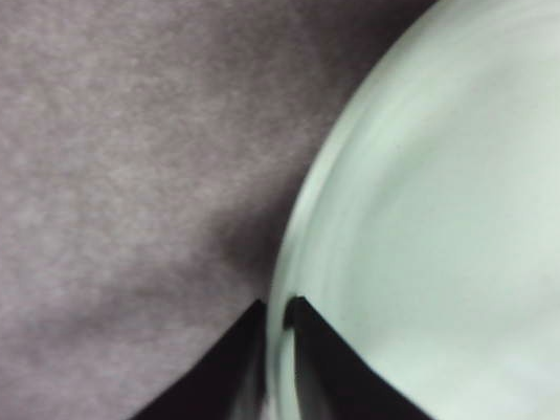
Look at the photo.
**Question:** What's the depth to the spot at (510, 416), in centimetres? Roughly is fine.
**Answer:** Close to 16 cm.

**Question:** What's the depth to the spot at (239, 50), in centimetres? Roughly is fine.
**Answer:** Close to 12 cm.

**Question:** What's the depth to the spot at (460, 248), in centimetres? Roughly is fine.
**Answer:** Close to 14 cm.

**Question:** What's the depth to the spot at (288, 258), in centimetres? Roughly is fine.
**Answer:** Close to 12 cm.

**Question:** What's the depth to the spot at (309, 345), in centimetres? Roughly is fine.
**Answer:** Close to 10 cm.

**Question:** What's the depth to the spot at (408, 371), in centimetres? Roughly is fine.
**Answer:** Close to 15 cm.

